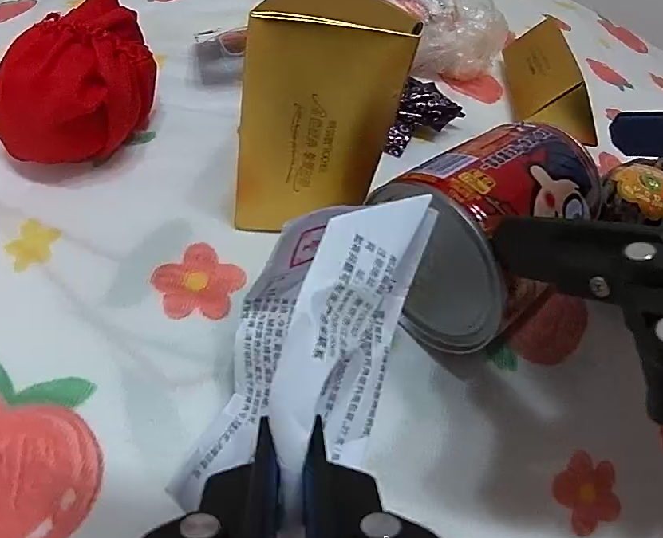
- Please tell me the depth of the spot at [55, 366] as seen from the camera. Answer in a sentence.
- The spot at [55, 366] appears at a camera distance of 15.1 cm.
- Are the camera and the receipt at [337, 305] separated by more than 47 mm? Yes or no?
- Yes
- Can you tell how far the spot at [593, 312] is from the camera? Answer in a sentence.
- In this image, the depth of the spot at [593, 312] is roughly 20.8 cm.
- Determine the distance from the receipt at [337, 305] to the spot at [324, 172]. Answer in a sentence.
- The distance separating the receipt at [337, 305] and the spot at [324, 172] is roughly 8.6 cm.
